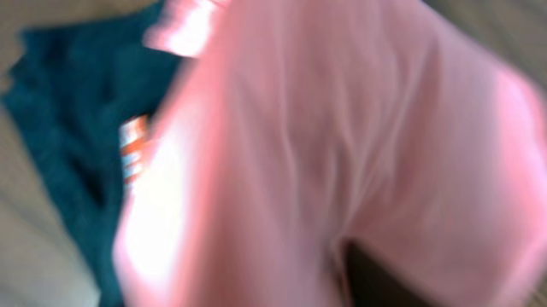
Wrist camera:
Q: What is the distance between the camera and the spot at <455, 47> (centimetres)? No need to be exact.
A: 27
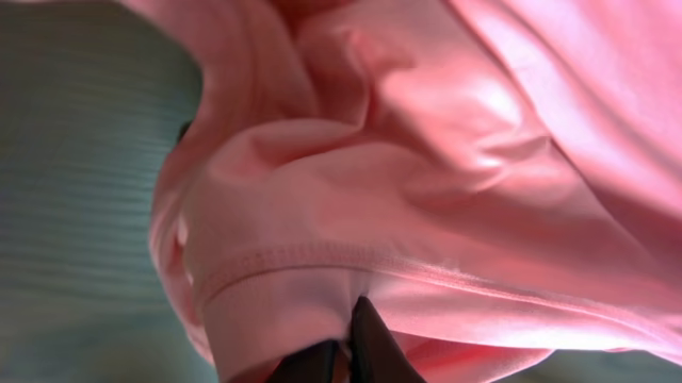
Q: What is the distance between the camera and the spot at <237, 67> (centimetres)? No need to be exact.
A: 13
